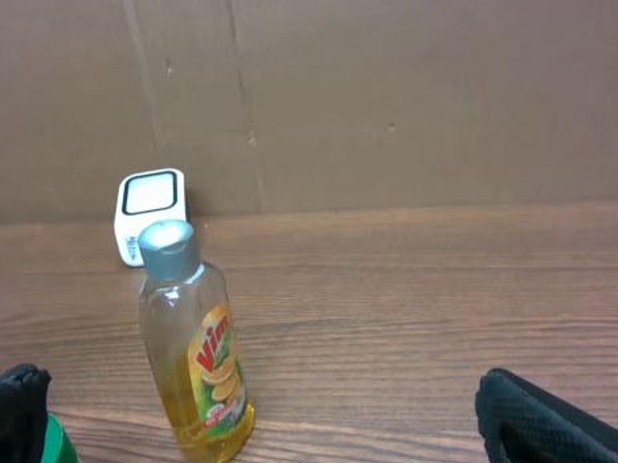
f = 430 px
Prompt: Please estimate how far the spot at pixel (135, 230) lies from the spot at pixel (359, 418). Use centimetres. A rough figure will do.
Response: 35 centimetres

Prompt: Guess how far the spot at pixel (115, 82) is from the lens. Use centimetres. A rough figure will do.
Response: 60 centimetres

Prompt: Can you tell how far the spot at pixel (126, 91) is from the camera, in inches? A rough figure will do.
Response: 24 inches

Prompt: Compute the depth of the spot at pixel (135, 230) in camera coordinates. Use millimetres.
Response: 513 millimetres

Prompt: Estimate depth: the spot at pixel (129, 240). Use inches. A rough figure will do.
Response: 20 inches

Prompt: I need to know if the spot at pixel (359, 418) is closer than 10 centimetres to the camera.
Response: no

